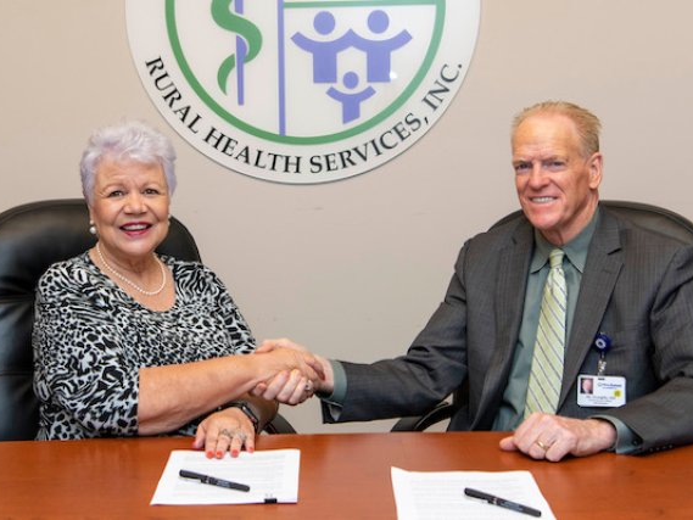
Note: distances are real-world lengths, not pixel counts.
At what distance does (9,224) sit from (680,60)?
2.42 metres

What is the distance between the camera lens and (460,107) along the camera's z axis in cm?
333

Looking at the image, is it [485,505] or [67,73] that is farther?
[67,73]

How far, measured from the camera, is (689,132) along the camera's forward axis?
3338 mm

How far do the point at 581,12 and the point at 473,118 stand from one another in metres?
0.55

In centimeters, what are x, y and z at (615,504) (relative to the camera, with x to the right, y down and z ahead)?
(49, 45, 162)

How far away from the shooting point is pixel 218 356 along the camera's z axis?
8.02 feet

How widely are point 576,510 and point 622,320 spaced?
85 cm

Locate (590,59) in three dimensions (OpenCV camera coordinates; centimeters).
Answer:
(90, -75, 329)

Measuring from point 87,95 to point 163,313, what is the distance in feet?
4.25

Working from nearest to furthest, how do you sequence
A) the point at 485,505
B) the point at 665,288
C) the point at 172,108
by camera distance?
1. the point at 485,505
2. the point at 665,288
3. the point at 172,108

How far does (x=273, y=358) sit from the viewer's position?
2.33m

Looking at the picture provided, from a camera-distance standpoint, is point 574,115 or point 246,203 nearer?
point 574,115

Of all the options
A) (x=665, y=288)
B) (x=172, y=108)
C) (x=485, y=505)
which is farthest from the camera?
(x=172, y=108)

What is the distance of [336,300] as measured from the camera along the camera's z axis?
137 inches

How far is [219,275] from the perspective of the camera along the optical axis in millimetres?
3452

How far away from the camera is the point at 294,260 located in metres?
3.44

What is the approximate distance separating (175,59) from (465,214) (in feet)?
4.09

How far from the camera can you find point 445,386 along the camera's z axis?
2.59 metres

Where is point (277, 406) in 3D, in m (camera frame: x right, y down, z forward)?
(-0.19, 0.41, 2.48)

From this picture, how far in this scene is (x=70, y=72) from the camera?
11.0 feet

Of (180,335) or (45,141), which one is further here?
(45,141)

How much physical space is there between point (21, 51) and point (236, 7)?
84cm
